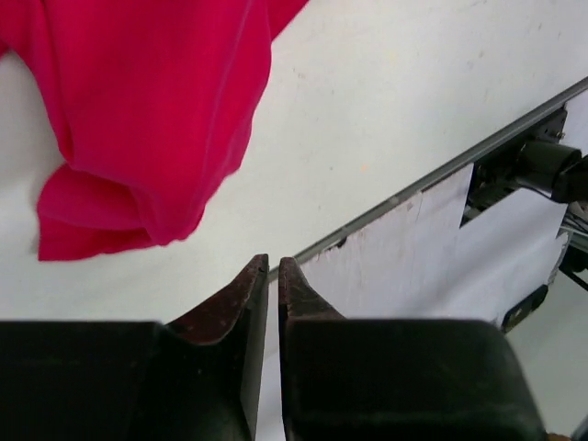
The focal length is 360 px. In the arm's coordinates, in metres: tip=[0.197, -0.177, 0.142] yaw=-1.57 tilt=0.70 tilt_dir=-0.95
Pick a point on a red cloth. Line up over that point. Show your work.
Red cloth: at (152, 84)
Going straight down, the gripper lands at: (198, 195)
Gap right in the picture ≈ -0.014 m
Gap up in the picture ≈ 0.061 m
Picture right, in the arm's axes = (cos(yaw), sin(yaw)) = (cos(-1.57), sin(-1.57)) = (0.001, -1.000)
Picture up, in the arm's axes = (-sin(yaw), cos(yaw)) = (1.000, 0.001)
Move = gap right * picture right + gap up * picture up = -0.014 * (0.001, -1.000) + 0.061 * (1.000, 0.001) = (0.061, 0.014) m
Target = tip + move = (0.197, -0.177) + (0.061, 0.014) = (0.258, -0.163) m
Length of the move = sqrt(0.061^2 + 0.014^2) = 0.063 m
Lined up to begin with (within 0.02 m)? 0.063 >= 0.02, so no
